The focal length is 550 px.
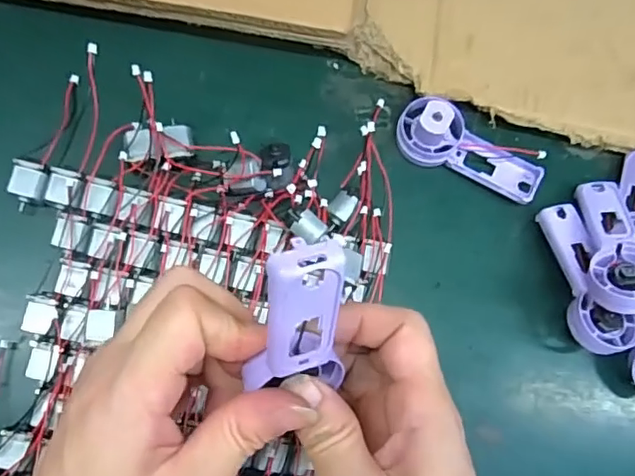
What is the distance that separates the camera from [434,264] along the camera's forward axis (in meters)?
0.337

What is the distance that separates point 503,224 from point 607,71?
0.408 ft

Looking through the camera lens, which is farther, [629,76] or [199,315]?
[629,76]

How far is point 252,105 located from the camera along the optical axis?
0.348 metres

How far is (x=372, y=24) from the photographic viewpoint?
14.21 inches

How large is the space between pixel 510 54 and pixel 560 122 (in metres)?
0.055

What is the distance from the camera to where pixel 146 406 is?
0.570 ft

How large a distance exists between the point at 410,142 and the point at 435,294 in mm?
95

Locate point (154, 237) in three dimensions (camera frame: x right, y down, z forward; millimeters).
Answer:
(-89, 2, 304)

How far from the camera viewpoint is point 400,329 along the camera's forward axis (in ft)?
0.697

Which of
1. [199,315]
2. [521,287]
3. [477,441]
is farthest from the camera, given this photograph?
[521,287]

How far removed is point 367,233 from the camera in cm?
32.0

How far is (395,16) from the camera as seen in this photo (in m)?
0.365

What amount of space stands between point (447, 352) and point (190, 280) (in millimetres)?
183

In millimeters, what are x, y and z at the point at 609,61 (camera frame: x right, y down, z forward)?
(192, -113, 377)

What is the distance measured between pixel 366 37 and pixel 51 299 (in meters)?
0.244

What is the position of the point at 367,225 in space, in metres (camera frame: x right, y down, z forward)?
(0.029, -0.005, 0.322)

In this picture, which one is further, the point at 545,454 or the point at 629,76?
the point at 629,76

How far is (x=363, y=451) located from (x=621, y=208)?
0.234 meters

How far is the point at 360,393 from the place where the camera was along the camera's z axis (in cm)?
24.2

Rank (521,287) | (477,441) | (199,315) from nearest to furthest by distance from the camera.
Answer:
(199,315), (477,441), (521,287)

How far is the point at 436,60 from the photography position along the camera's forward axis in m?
0.359

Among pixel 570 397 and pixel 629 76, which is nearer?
pixel 570 397
